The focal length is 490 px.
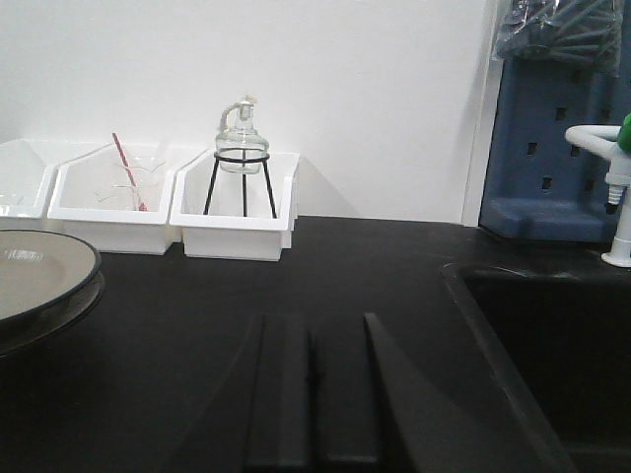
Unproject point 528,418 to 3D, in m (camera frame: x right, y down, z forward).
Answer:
(0.174, 0.161, 0.400)

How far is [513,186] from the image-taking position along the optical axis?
0.821m

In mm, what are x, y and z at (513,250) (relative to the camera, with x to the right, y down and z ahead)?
(303, 46, 748)

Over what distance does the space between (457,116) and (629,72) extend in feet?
0.859

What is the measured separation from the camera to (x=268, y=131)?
0.835 metres

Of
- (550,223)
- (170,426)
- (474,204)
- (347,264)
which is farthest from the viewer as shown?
(474,204)

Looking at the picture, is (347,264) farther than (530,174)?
No

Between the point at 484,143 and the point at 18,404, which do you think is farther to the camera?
the point at 484,143

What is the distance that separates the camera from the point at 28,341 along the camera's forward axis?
382 mm

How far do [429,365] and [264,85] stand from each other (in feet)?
1.762

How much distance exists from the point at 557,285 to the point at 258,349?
66.6 cm

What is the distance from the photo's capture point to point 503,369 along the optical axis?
461 millimetres

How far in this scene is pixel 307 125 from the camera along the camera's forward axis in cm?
83.0

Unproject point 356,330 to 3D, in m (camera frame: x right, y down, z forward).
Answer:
(0.009, 0.024, 0.108)

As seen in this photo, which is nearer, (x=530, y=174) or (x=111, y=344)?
(x=111, y=344)

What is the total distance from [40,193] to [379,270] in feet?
1.518

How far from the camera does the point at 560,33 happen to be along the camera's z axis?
689mm

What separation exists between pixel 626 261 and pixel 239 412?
2.572 feet

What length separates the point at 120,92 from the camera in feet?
2.693

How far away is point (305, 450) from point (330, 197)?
0.803m

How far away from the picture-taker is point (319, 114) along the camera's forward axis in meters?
0.823

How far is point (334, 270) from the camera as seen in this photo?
65.6 cm

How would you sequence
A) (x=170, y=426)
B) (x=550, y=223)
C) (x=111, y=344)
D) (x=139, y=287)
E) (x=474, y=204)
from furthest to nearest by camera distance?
(x=474, y=204) > (x=550, y=223) > (x=139, y=287) > (x=111, y=344) > (x=170, y=426)
